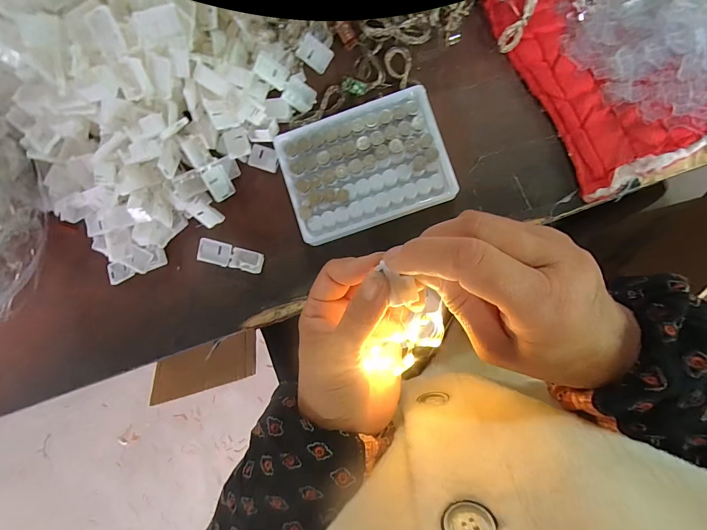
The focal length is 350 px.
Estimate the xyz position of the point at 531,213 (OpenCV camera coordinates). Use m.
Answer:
(0.149, -0.043, 0.291)

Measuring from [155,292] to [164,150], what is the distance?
0.423 ft

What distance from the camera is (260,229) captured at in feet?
1.03

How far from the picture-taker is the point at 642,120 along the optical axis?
0.921 ft

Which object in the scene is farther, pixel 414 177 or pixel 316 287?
pixel 414 177

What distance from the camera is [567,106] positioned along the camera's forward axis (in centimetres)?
28.4

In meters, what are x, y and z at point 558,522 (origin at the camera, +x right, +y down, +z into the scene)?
(0.085, 0.107, 0.144)

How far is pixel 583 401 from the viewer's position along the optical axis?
18.6cm

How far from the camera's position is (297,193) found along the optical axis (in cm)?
28.8

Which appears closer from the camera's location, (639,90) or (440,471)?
(440,471)

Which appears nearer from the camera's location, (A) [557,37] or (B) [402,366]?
(B) [402,366]

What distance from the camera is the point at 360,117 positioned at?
288 millimetres

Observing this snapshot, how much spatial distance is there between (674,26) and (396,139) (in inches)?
9.11

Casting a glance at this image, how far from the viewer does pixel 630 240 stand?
722mm

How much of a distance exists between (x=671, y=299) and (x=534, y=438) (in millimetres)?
102

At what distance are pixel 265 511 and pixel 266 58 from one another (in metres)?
0.33

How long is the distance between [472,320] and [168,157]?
26.4 centimetres

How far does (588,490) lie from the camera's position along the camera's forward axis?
0.491ft

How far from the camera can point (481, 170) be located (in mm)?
295

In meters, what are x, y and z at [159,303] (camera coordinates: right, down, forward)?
(-0.180, 0.035, 0.321)

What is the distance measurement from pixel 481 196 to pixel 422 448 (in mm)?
203
